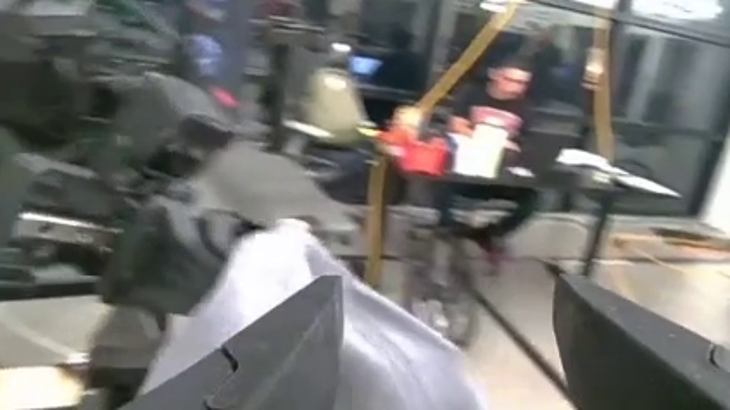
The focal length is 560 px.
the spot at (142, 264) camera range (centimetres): 27.9
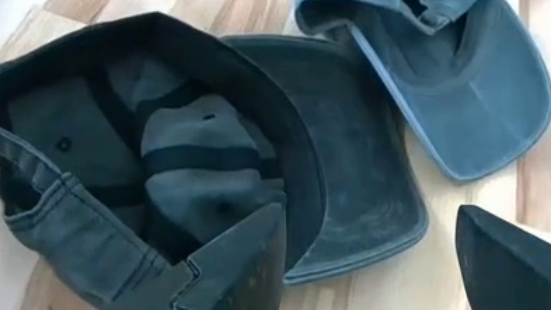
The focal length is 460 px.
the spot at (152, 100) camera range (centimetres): 31.9
